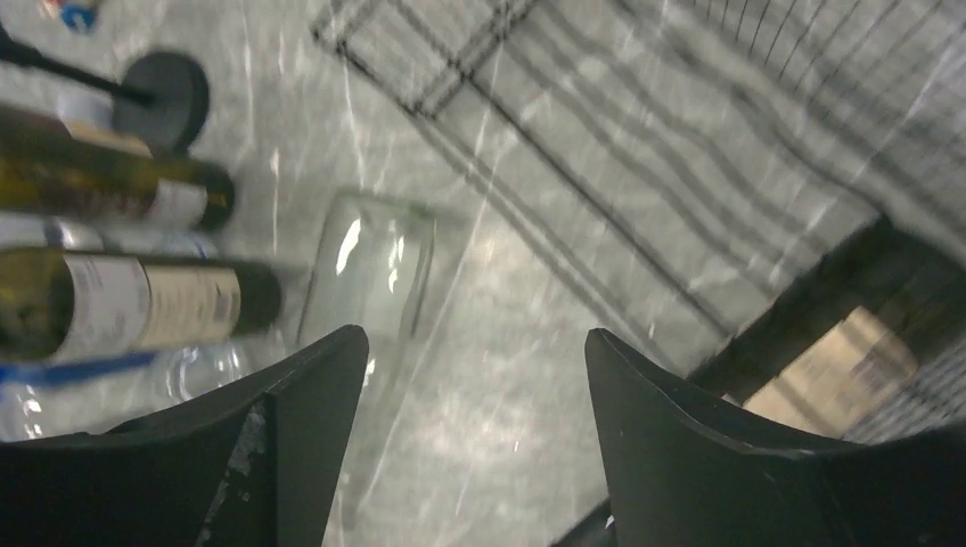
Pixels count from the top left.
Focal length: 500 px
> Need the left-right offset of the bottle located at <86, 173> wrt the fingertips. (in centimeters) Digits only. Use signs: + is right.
-28.4
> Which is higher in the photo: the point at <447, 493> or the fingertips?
The fingertips
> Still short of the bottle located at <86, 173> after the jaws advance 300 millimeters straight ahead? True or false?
False
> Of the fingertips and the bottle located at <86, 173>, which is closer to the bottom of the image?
The fingertips
